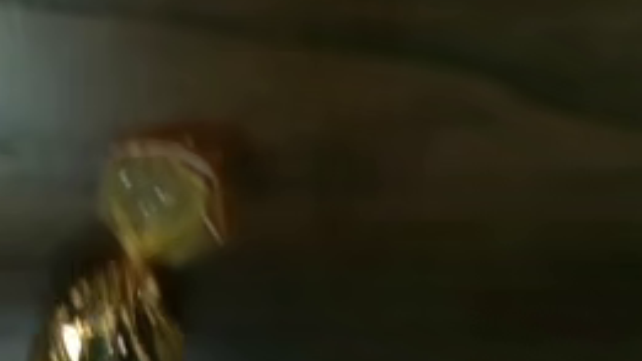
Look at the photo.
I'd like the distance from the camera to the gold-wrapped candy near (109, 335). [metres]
0.105

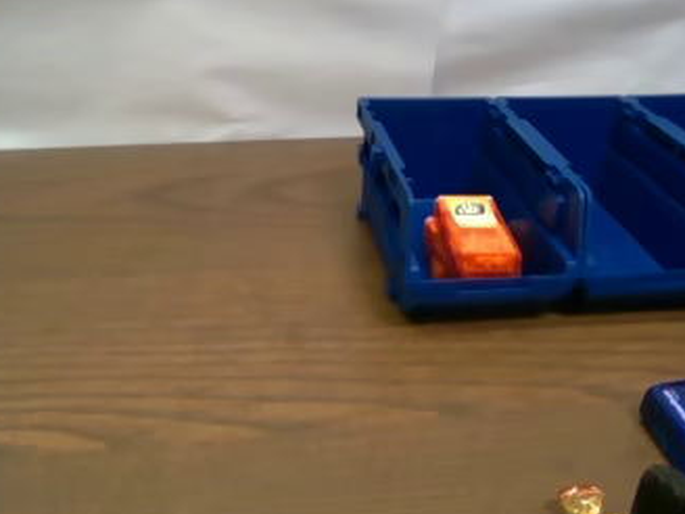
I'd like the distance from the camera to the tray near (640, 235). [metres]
0.484

